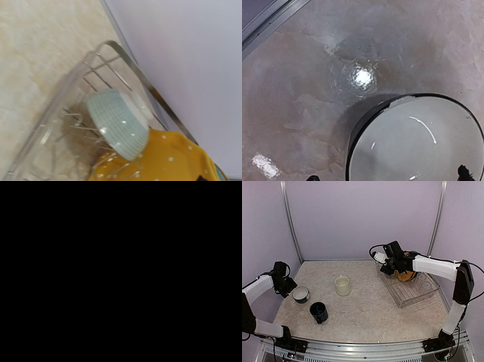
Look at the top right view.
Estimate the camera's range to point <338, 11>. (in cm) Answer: 19.5 cm.
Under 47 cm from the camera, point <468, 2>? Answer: Yes.
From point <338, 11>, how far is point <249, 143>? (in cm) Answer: 15.0 cm.
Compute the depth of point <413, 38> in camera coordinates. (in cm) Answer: 20.8 cm.
